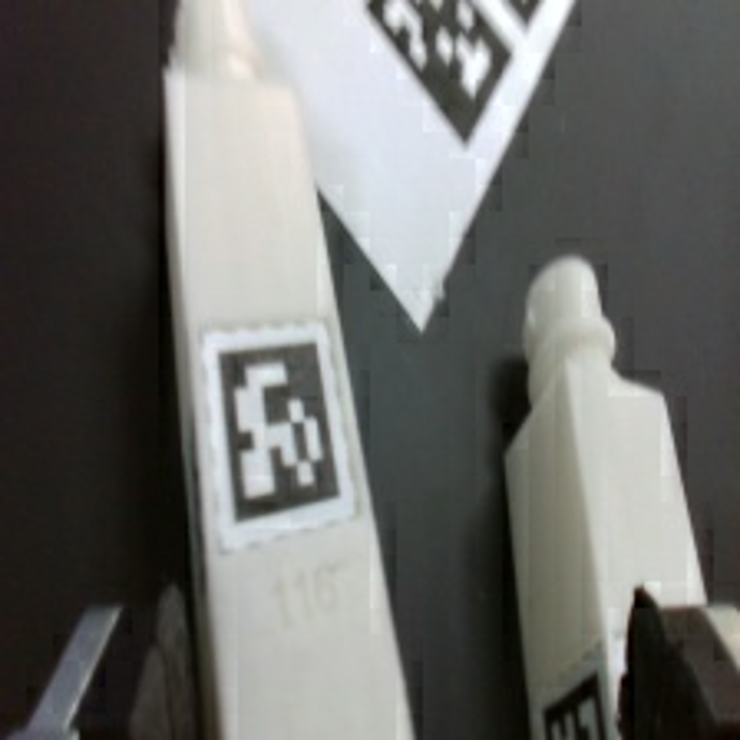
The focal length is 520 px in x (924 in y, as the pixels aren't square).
Query: Please work out how wide the black-and-white tag at pixel [279, 444] is. [inches]
Result: Roughly 0.9 in
